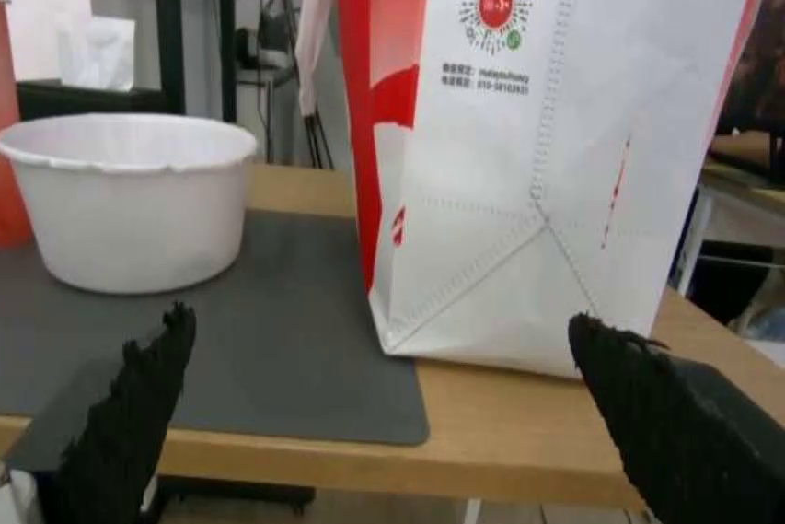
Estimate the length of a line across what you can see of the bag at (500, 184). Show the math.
Physical size ≈ 24.2 cm
Opposite edges: (356, 184), (695, 184)
Apparent size = 695 - 356 = 339 px
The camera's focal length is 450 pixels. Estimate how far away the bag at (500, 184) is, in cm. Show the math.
Depth = focal length · physical size / apparent size = 450 · 24.2 / 339 = 32.1 cm
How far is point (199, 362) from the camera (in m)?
0.336
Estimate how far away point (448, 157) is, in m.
0.310
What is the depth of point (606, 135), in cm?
29.7
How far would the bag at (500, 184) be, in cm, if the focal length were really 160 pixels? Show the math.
Depth = focal length · physical size / apparent size = 160 · 24.2 / 339 = 11.4 cm
